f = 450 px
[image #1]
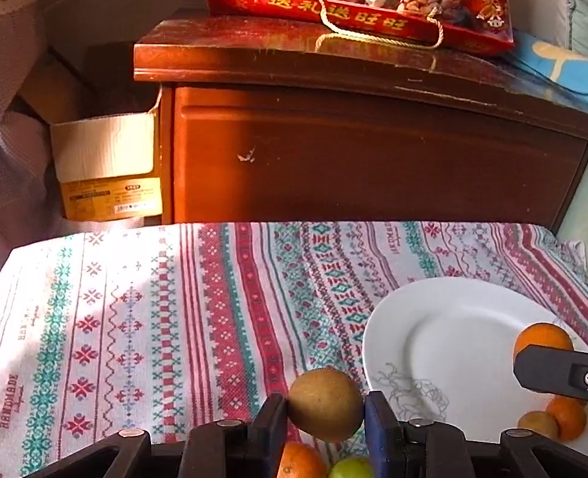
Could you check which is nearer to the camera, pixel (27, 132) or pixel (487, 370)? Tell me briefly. Looks like pixel (487, 370).
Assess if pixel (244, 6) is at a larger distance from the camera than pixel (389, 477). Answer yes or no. yes
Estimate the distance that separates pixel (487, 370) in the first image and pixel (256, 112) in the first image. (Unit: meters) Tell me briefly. About 0.272 m.
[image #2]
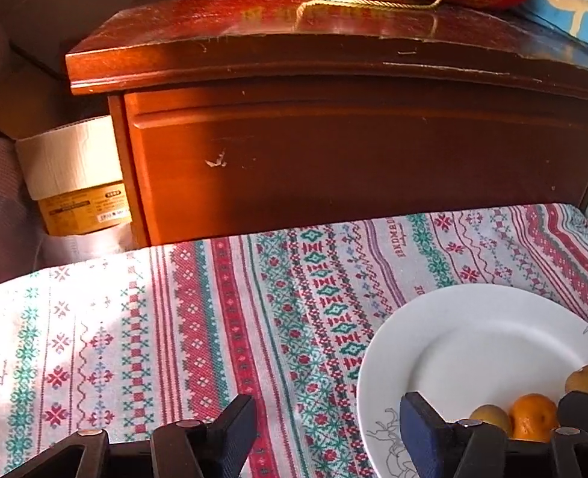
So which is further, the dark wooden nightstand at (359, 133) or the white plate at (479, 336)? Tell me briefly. The dark wooden nightstand is further away.
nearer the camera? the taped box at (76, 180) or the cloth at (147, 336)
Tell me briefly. The nearer one is the cloth.
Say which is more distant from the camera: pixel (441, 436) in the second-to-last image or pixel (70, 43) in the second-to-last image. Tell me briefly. Pixel (70, 43) in the second-to-last image sits farther back.
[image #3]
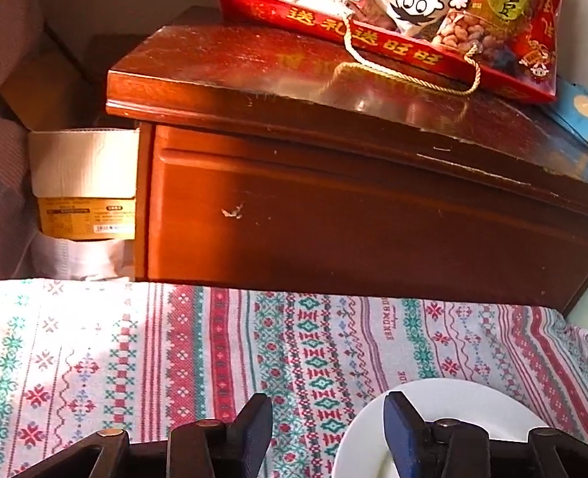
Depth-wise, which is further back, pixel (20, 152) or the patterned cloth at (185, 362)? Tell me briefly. Pixel (20, 152) is further.
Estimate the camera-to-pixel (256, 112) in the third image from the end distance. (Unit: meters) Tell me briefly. Depth: 0.362 m.
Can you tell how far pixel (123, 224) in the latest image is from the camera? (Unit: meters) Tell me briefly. About 0.487 m from the camera.
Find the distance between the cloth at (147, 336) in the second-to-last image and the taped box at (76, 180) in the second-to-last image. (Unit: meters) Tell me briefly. They're about 0.239 m apart.
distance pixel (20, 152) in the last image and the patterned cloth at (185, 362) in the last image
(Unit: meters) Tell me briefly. 0.300 m
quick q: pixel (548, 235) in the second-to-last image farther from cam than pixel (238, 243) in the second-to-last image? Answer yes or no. yes
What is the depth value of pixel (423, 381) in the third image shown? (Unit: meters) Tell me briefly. The camera is 0.309 m from pixel (423, 381) in the third image shown.
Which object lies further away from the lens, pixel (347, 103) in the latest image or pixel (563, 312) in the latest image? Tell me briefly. pixel (563, 312) in the latest image
